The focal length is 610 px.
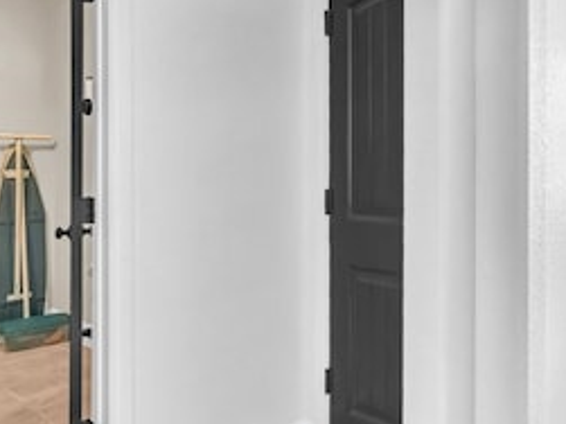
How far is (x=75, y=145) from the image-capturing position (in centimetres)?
228

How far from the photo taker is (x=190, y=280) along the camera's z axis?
93.7 inches

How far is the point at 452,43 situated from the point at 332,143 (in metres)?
1.20

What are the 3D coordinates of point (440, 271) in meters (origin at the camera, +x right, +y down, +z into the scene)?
(0.38, 0.14, 1.42)

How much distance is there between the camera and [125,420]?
2228 mm

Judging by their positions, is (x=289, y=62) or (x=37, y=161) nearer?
(x=289, y=62)

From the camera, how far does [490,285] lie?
4.65 feet

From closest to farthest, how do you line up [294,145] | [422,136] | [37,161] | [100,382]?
[422,136] → [100,382] → [294,145] → [37,161]

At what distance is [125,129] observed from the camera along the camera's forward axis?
218cm

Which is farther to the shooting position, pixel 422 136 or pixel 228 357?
pixel 228 357

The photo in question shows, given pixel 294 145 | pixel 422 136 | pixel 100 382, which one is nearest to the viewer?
pixel 422 136

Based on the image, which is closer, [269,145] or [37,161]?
[269,145]

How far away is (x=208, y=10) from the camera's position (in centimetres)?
235

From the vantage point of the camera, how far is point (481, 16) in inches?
55.3

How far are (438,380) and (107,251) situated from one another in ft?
4.04

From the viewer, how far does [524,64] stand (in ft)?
4.44

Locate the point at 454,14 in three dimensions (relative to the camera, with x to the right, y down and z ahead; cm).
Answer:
(41, -48, 140)

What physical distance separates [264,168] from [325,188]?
271 millimetres

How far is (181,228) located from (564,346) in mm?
1394

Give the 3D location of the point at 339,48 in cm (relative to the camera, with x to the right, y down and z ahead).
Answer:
(25, -69, 252)

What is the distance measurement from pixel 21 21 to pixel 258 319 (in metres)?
3.83

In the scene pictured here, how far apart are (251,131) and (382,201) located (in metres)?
0.60

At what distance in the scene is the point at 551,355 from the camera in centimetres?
156
